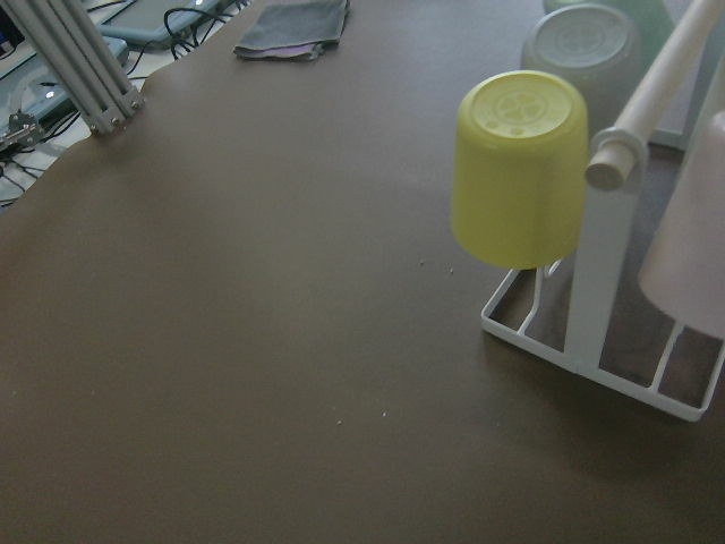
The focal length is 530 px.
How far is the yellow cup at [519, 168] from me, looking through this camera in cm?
22.0 cm.
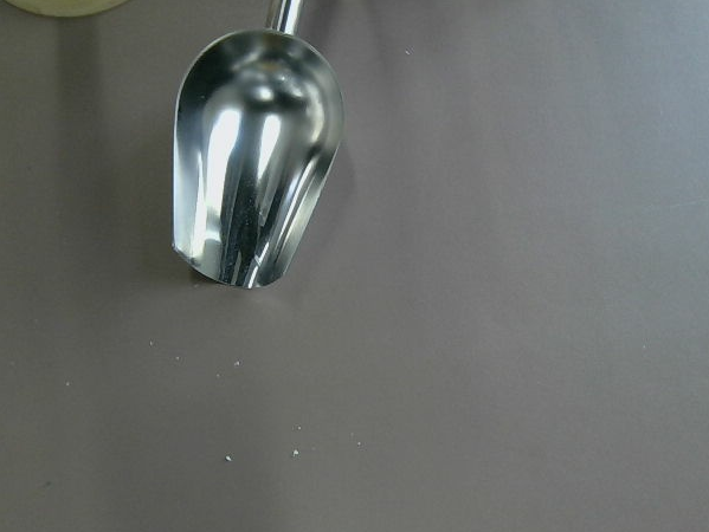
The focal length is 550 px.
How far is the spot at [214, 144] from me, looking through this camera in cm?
32.4 cm.
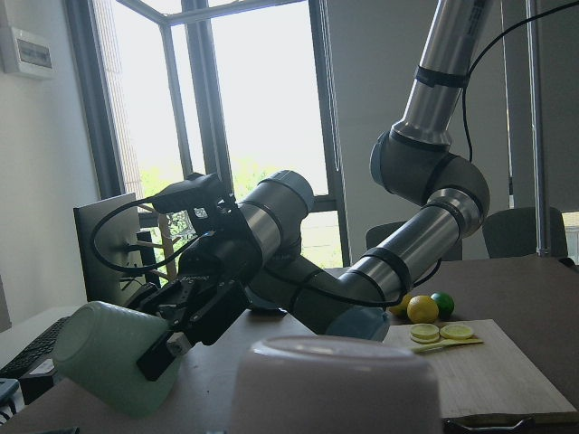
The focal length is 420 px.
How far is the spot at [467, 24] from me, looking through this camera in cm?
59.7 cm.
